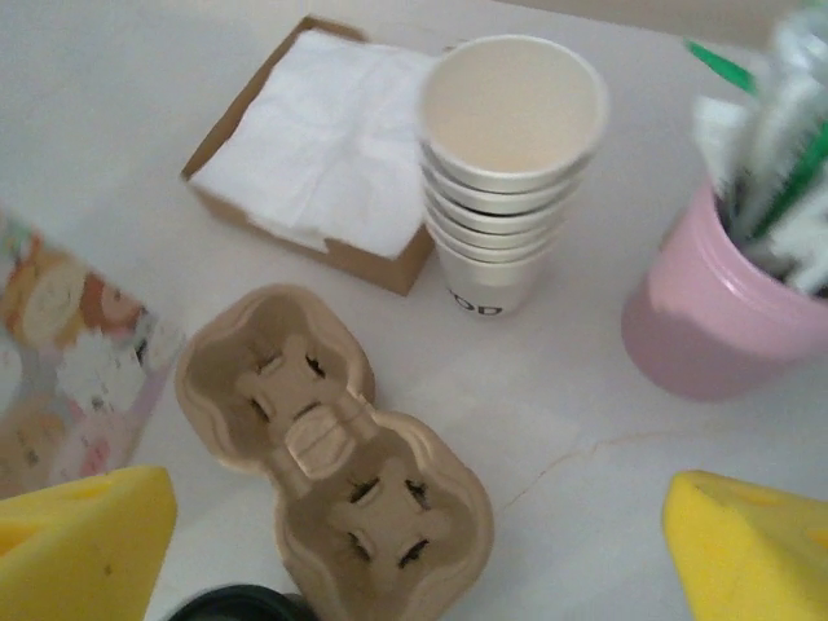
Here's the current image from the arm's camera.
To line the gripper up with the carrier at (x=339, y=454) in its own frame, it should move 4.3cm left and 12.9cm down.
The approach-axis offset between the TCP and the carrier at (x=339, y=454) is 15.0cm.
